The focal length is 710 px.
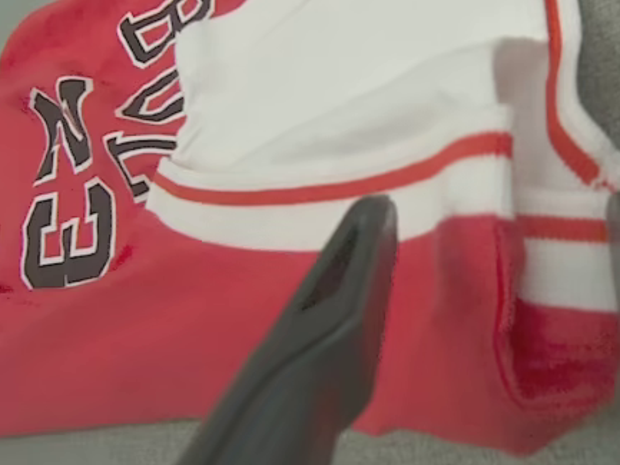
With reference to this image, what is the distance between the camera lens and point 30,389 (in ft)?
0.981

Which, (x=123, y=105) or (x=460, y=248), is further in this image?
(x=123, y=105)

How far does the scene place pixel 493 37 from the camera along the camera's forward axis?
0.142 meters

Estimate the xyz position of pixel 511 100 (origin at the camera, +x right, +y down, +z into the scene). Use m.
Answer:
(0.039, -0.026, 0.134)

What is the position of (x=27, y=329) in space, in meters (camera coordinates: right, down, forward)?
(-0.099, 0.034, 0.290)

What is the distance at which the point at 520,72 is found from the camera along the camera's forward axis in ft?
0.439

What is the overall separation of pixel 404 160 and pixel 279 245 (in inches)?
1.84

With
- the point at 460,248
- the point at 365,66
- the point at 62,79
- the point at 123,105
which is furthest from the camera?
the point at 62,79

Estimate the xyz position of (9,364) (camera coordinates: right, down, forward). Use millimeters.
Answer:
(-111, 49, 307)

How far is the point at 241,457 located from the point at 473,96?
0.090 metres

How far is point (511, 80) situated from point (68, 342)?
0.196 metres

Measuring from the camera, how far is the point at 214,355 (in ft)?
0.689

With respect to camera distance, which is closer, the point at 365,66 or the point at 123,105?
the point at 365,66

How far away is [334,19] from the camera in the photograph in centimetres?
18.6

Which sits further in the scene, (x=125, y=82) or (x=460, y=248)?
(x=125, y=82)

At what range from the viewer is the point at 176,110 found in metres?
0.252

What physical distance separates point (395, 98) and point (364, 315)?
3.07 inches

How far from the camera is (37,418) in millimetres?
305

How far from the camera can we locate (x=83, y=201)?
30.4 cm

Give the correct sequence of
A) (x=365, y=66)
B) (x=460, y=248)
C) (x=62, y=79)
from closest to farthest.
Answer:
(x=460, y=248) < (x=365, y=66) < (x=62, y=79)

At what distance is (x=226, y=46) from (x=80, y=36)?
139 millimetres

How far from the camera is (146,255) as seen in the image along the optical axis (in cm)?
23.6
